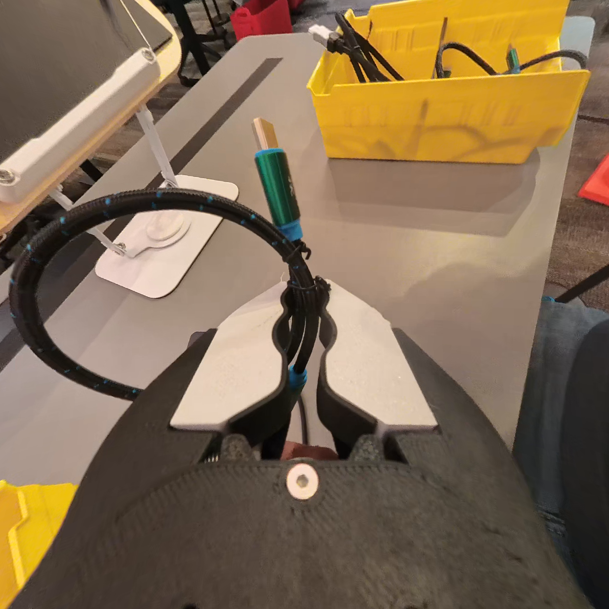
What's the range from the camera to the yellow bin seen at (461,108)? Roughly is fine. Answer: around 291 mm
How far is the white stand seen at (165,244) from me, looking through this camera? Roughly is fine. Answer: around 389 mm
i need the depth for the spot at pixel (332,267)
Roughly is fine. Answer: around 322 mm
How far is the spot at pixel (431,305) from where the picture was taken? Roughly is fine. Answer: around 275 mm
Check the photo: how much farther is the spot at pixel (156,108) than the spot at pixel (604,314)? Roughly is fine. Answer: around 1908 mm
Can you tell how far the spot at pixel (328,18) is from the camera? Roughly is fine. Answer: around 2306 mm
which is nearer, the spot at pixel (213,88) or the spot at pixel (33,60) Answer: the spot at pixel (33,60)
